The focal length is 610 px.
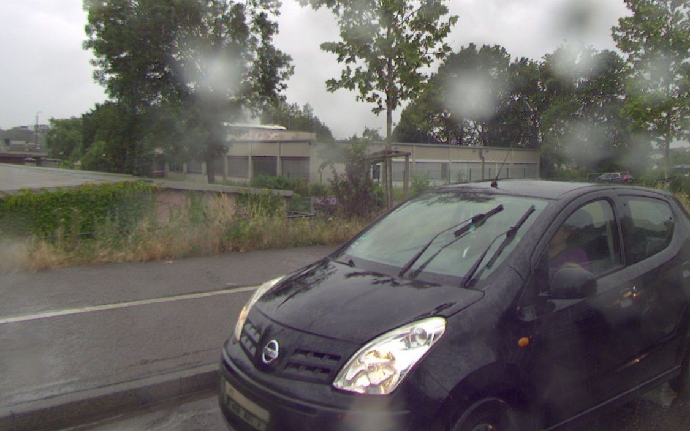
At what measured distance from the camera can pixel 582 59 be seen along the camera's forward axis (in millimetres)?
64597

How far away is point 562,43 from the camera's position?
6676 cm

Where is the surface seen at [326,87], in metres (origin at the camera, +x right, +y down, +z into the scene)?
(-0.34, -2.39, 11.66)

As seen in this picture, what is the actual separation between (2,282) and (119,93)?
29213mm

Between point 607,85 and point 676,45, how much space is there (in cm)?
4484

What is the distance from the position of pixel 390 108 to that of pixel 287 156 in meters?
38.1

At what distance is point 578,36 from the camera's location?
215 ft

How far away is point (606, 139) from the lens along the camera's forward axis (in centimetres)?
5759

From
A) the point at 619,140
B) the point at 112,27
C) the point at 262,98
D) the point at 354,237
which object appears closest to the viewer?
the point at 354,237

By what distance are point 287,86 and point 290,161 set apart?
12085mm

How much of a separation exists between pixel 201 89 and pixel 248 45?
5.17m

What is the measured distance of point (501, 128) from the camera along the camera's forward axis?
7131 cm

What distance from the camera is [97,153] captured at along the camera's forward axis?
57206 millimetres

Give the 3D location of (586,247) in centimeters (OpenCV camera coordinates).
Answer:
(179, 22, 446)

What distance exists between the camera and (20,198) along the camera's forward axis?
57.9 feet

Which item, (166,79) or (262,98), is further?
(262,98)

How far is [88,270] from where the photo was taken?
7430mm

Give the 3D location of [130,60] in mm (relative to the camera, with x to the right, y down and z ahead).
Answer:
(-10506, -7344, 29840)

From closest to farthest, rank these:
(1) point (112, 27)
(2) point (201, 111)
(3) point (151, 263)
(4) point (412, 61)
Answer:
(3) point (151, 263) < (4) point (412, 61) < (1) point (112, 27) < (2) point (201, 111)

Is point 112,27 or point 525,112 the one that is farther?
point 525,112

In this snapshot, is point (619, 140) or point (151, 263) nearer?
point (151, 263)

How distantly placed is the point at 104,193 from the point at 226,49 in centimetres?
1844

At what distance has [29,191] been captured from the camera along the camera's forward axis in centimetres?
1784
